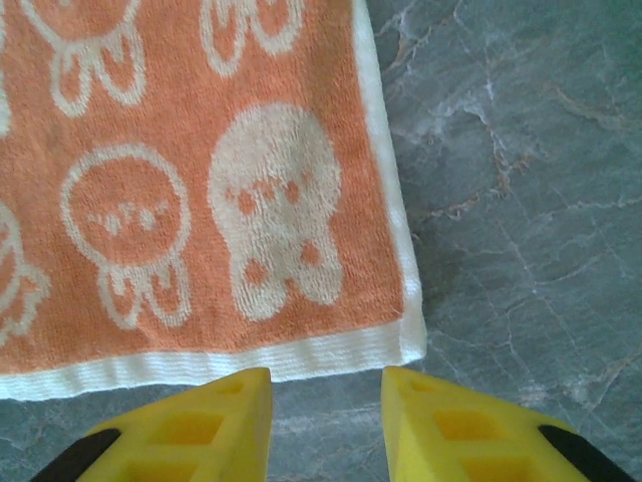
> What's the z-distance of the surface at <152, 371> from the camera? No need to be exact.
143 mm.
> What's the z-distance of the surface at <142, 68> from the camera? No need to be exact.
131 mm.
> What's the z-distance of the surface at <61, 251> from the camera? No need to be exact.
145 mm.
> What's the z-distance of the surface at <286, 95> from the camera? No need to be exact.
121 mm.
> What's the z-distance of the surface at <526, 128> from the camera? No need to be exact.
111 mm.
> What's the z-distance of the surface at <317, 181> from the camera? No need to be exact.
125 mm.
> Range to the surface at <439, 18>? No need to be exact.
112 mm.
